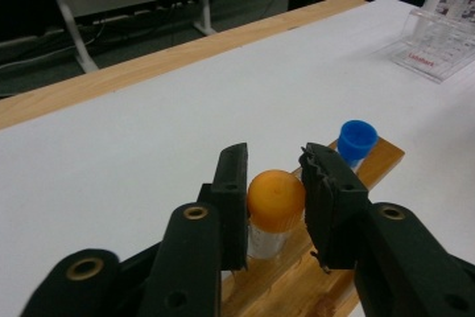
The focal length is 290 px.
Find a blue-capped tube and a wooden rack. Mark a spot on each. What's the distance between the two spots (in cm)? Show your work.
Blue-capped tube: pixel (355, 139), depth ≈ 12.9 cm
Wooden rack: pixel (371, 164), depth ≈ 16.5 cm
Gap across the image ≈ 2.6 cm
Depth gap = 16.5 - 12.9 = 3.6 cm
Total distance = sqrt(gap across the image^2 + depth gap^2) = sqrt(2.6^2 + 3.6^2) = 4.4 cm
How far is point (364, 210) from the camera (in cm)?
7.2
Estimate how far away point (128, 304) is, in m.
0.06
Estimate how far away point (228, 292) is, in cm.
11.2
